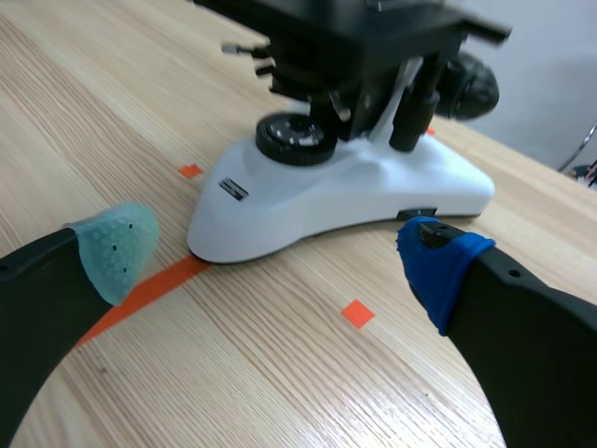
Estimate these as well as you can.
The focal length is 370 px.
Input: Camera distance of the surface at (563, 357)? Tell me briefly.
Output: Maybe 0.064 m.
Input: Checking: how far is the surface at (14, 183) from my camera right now? Tell me briefly.
Output: Depth: 0.315 m.
Input: How far away from the viewer does the surface at (102, 174) sit? Tell me briefly.
Output: Close to 0.341 m.
Input: Is the gap between the camera and the surface at (363, 147) smaller than 0.1 m? (Y/N)
Output: N
Input: How long would a straight line from the surface at (102, 174) to the surface at (422, 155) be? Tell me briefly.
Output: Roughly 0.303 m in a straight line.
Input: Hey, which is nearer the camera, the surface at (121, 111) or the surface at (202, 180)? Tell me briefly.
Output: I'd say the surface at (202, 180).
